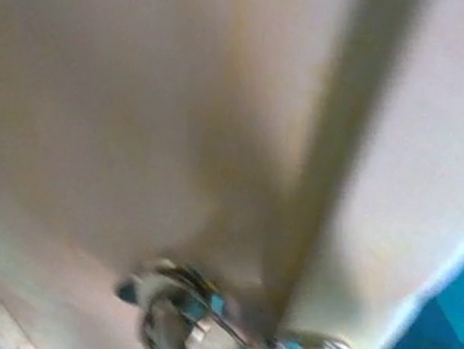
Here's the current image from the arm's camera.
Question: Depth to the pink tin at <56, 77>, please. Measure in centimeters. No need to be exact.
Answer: 7 cm

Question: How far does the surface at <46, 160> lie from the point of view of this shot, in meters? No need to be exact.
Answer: 0.08 m

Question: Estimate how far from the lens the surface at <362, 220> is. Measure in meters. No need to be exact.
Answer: 0.07 m

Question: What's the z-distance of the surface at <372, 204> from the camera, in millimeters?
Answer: 69 mm

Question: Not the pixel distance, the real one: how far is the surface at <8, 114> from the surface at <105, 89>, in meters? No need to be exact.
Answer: 0.02 m

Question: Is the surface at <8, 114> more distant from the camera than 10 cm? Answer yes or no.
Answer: no

